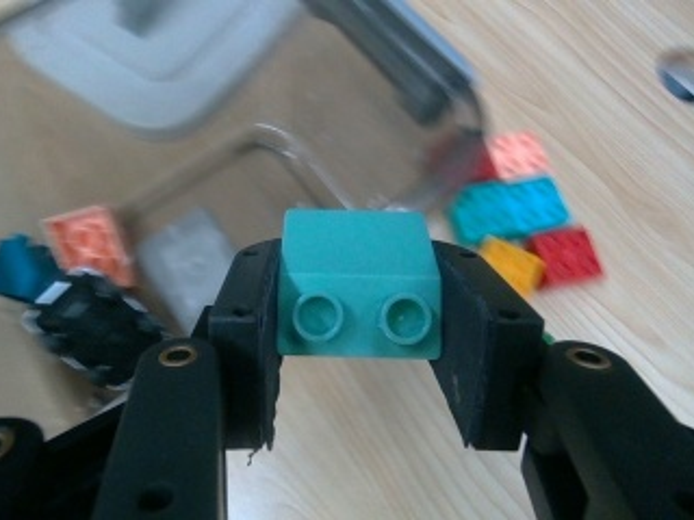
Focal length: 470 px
Is the spot at pixel (330, 395) farther from the camera than the green brick at (358, 284), or is it the other way around? Use a full sentence.
Answer:
Of the pair the spot at pixel (330, 395) and the green brick at (358, 284), the one farther out is the spot at pixel (330, 395).
Depth check: is the spot at pixel (194, 280) in front of the spot at pixel (669, 152) from the camera's point of view?
Answer:
yes
The spot at pixel (241, 217) is how far from the camera (centimeters)? Tell me briefly.
Answer:
The spot at pixel (241, 217) sits 28.9 centimetres from the camera.
distance camera the spot at pixel (688, 211)
Give it in centimeters. Use a full sentence.
Answer:
The distance from the camera to the spot at pixel (688, 211) comes out to 31.3 centimetres.
Depth reading at the spot at pixel (1, 89) (centimeters)? Tell me briefly.
Answer:
The spot at pixel (1, 89) sits 30.8 centimetres from the camera.
